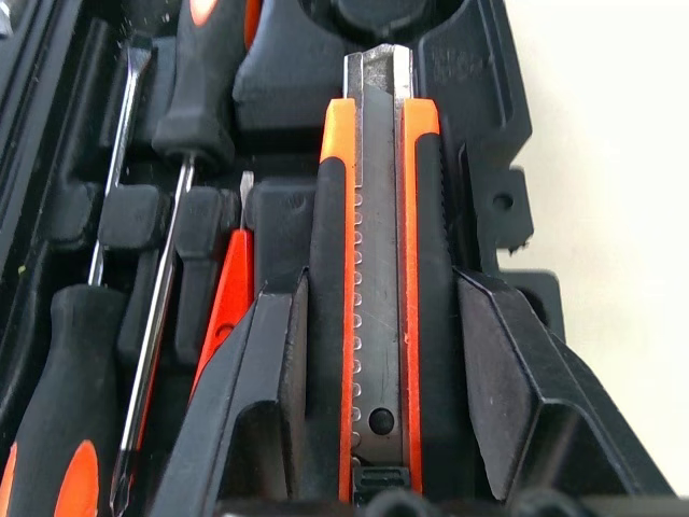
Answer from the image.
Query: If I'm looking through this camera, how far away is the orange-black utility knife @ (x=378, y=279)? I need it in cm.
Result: The camera is 9.6 centimetres from the orange-black utility knife @ (x=378, y=279).
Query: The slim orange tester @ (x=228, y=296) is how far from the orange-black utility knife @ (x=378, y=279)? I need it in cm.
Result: My estimate is 4.2 centimetres.
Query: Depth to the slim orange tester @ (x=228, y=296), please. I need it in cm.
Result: Its depth is about 11.2 centimetres.
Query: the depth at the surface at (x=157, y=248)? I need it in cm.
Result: About 12.1 centimetres.
